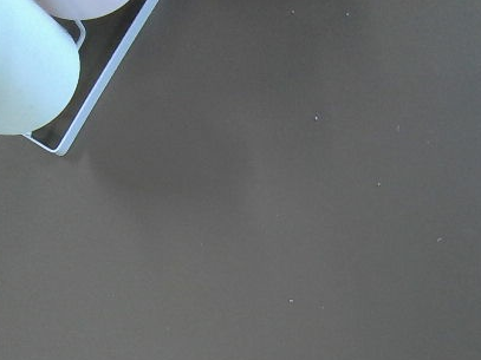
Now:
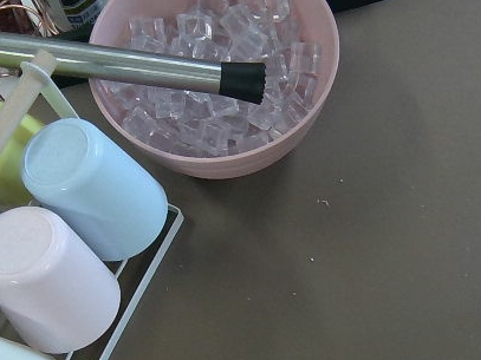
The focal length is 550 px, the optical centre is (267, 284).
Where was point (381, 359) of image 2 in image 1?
[433, 106]
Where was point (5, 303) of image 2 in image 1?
out of view
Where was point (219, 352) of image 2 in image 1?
[251, 70]
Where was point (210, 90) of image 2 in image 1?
out of view
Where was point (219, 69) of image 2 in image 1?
out of view
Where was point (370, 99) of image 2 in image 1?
out of view
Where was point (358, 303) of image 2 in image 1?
[421, 37]
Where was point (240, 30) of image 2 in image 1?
out of view
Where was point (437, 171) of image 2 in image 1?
out of view
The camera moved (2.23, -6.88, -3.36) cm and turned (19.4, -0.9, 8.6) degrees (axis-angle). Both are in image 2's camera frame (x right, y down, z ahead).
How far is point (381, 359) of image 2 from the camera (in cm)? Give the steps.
Match in image 1: (433, 106)
Lens distortion: small
Without the rotation = (433, 106) rotated by (-19.4, 0.9, -8.6) degrees = (420, 275)
Parallax in y = 275 - 359 = -84 px
Pixels from centre = 275 - 284 = -9 px
Depth = (focal length × move down - pixels from centre × move ahead) / parallax = (550 × (-6.88) - (-9) × (-3.36)) / (-84) = (-3784 - 30.24) / (-84) = -3814.24 / (-84) = 45.4 cm
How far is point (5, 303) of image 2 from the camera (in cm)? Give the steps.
Match in image 1: out of view, so can't triangulate
Depth ≈ 32.9 cm
